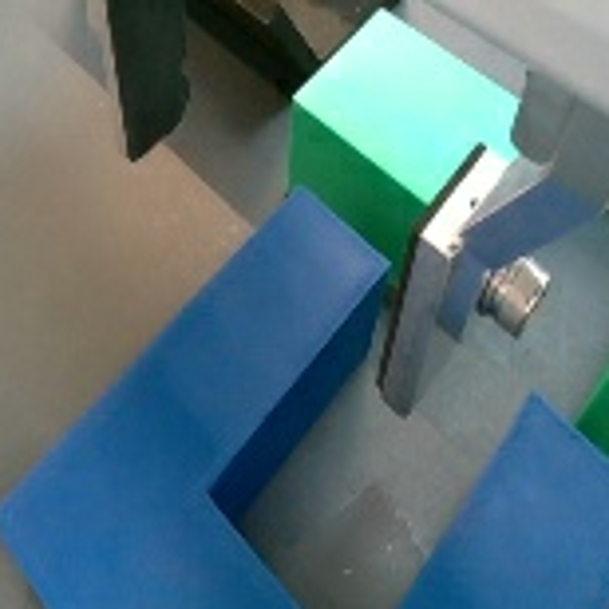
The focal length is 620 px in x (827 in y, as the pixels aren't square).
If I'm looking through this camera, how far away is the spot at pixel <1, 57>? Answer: 23.1 cm.
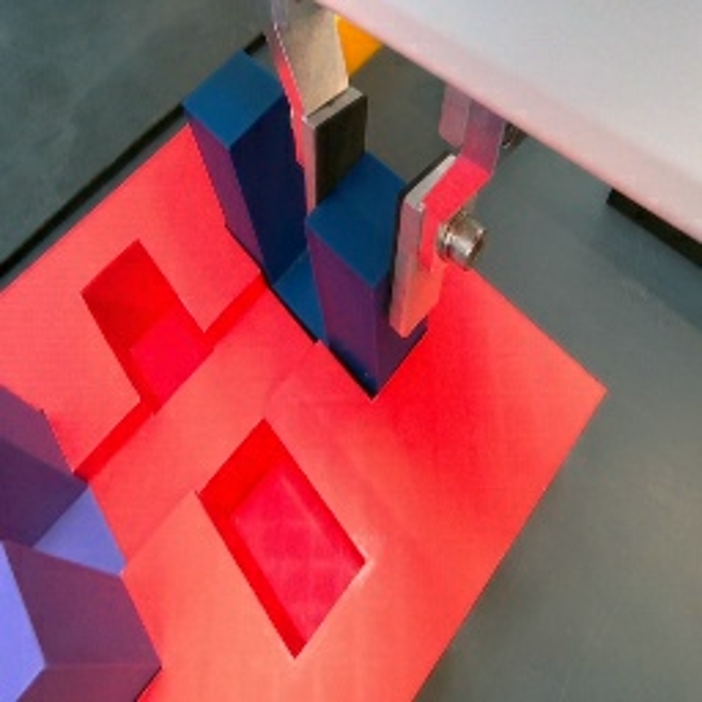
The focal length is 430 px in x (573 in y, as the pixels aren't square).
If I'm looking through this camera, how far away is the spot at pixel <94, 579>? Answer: 13.9 cm.
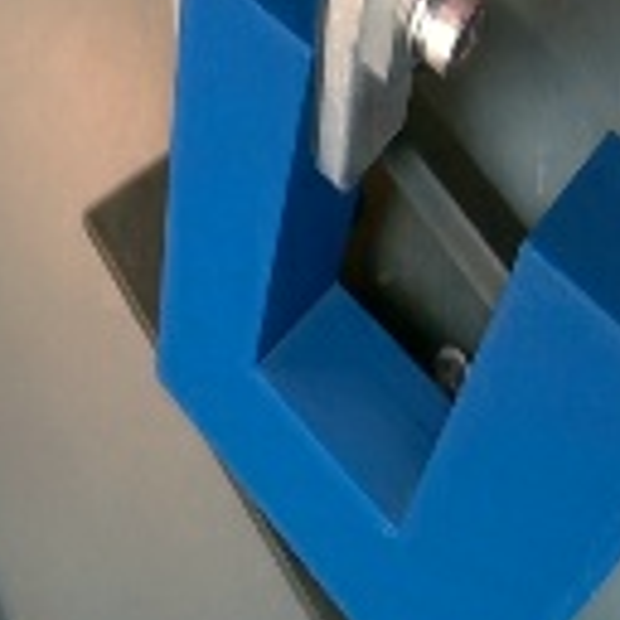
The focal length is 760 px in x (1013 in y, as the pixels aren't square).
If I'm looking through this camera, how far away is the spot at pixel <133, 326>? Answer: 26.6 cm.
